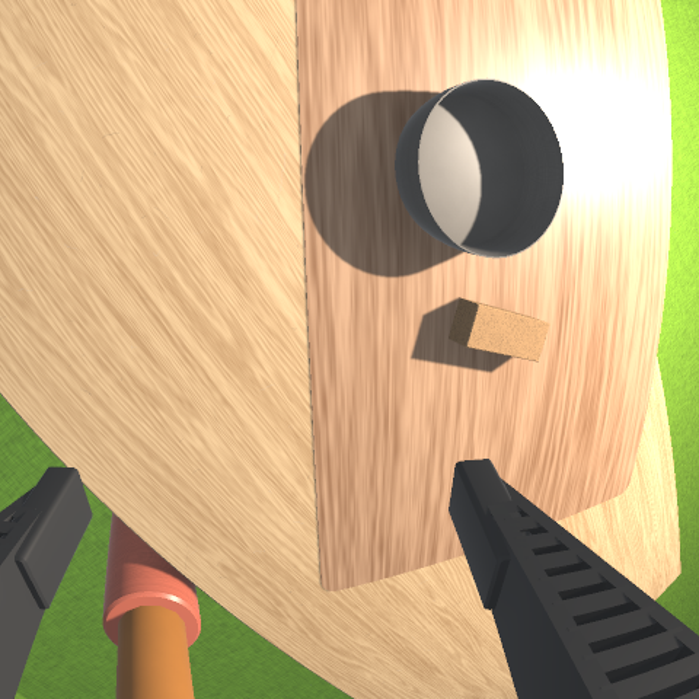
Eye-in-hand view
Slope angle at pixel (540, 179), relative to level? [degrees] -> 84
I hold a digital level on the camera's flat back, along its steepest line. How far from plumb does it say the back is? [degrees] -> 64
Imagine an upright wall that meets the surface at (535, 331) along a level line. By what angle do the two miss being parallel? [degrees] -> 90
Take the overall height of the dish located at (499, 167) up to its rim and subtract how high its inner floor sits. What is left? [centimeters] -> 4
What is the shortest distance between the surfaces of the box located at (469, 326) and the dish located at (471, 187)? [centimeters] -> 4
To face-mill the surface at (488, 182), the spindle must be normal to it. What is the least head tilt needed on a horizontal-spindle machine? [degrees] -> 90
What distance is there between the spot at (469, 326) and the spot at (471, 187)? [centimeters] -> 11
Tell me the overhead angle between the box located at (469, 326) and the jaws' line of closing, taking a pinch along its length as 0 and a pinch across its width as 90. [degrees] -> 16
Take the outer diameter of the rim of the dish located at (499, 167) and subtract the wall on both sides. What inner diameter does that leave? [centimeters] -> 13
